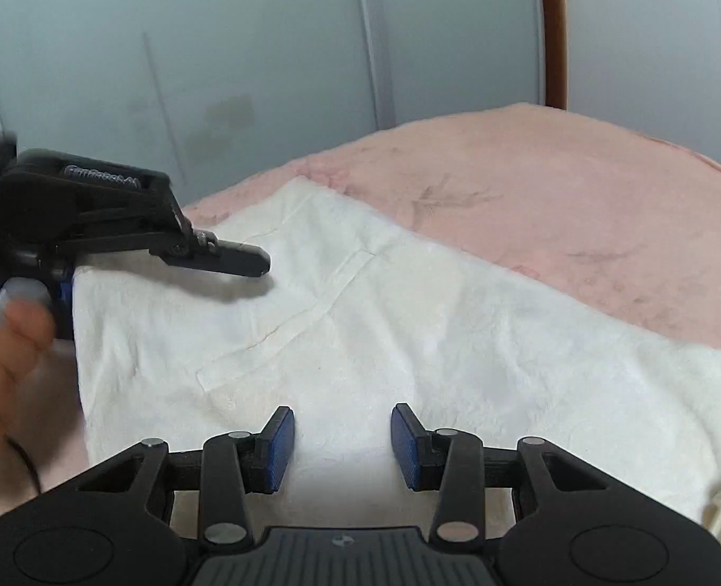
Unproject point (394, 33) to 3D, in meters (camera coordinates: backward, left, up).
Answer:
(-0.821, -0.088, 0.646)

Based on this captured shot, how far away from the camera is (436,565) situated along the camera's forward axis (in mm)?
47

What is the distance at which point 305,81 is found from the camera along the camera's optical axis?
741 mm

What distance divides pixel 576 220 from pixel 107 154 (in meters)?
0.721

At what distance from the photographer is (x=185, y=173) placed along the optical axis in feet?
2.249

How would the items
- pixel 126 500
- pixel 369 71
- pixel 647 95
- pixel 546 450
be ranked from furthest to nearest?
pixel 647 95 > pixel 369 71 > pixel 546 450 > pixel 126 500

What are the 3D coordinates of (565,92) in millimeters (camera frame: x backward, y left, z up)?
(-1223, -783, 780)

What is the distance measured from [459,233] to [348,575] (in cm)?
29.7

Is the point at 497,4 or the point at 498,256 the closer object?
the point at 498,256

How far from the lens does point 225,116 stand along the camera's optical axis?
26.82 inches

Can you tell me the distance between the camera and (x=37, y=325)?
0.505 ft

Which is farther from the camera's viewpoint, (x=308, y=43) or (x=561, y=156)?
(x=308, y=43)

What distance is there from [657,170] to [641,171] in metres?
0.034

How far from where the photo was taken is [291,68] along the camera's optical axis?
0.708 meters

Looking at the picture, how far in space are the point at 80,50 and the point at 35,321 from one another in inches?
24.01

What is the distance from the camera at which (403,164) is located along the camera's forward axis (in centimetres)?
44.3

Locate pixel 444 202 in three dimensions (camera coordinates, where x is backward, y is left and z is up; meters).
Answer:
(-0.365, -0.080, 0.087)

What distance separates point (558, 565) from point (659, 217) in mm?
419

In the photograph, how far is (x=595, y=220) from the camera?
32.2 centimetres

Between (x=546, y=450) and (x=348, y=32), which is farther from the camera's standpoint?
(x=348, y=32)

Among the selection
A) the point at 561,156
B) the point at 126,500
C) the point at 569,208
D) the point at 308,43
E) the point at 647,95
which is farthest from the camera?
the point at 647,95

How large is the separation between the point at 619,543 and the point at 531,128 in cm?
64.4

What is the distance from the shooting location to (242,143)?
72.8 centimetres
